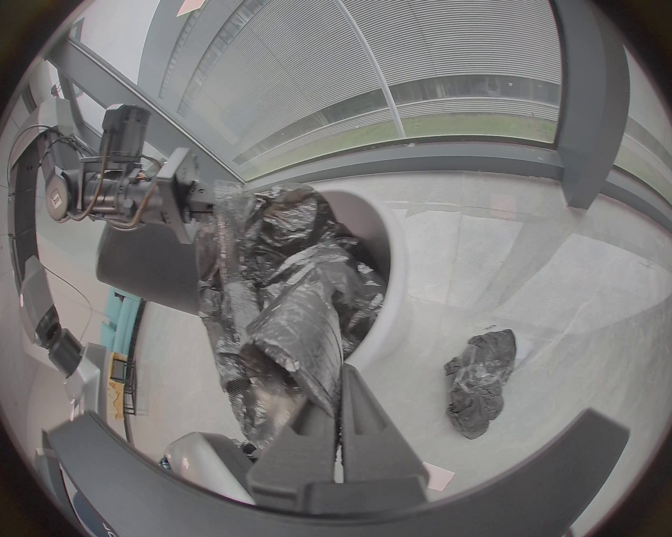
> What's the depth to the point at (259, 137)?
I'd say 62.3 cm.
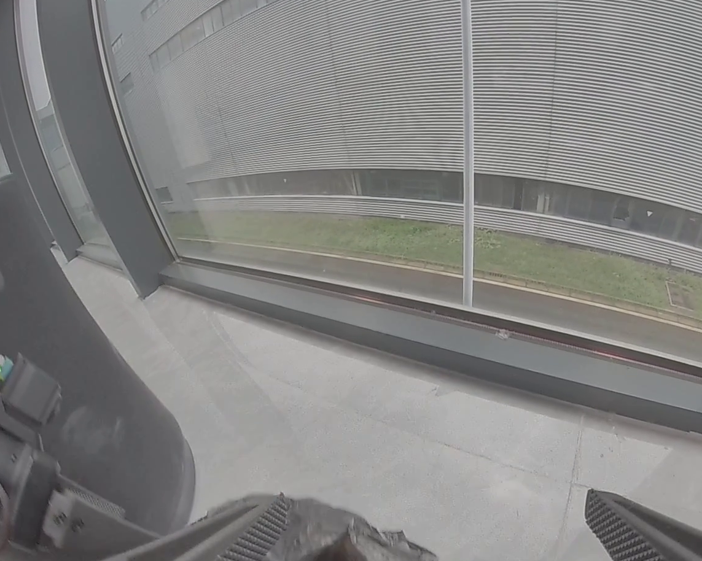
> What's the depth to the point at (451, 177)?
I'd say 40.8 cm.
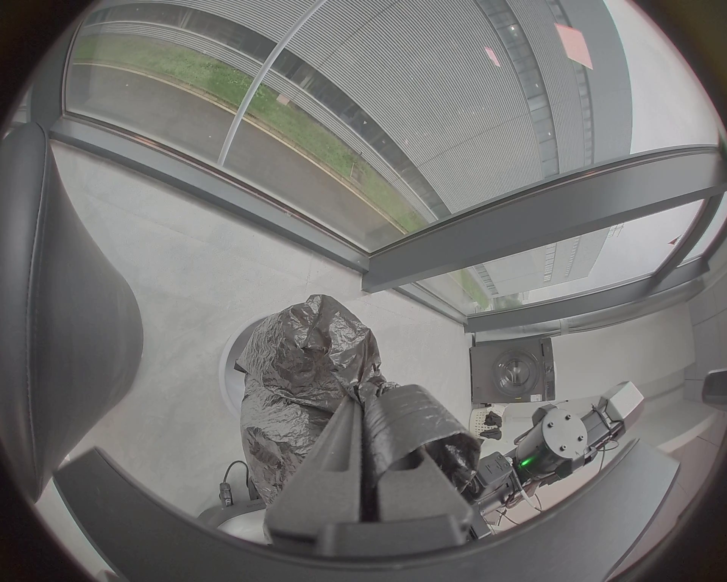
> What's the depth to the point at (196, 249)?
I'd say 42.3 cm.
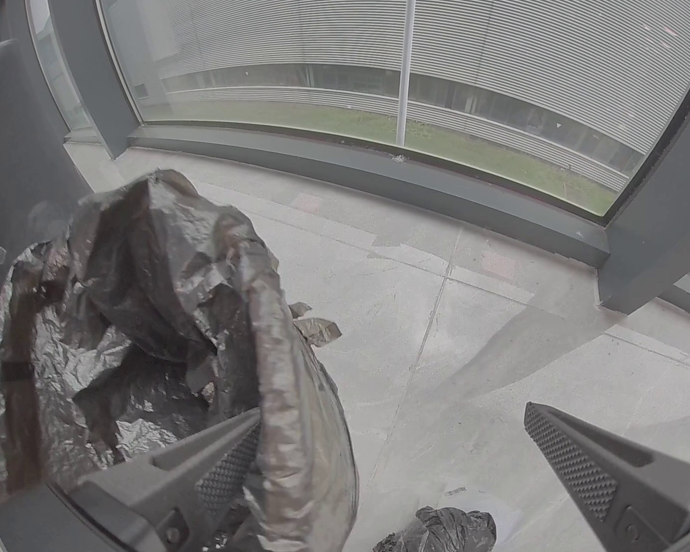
> What's the depth to the point at (299, 274)?
I'd say 37.7 cm.
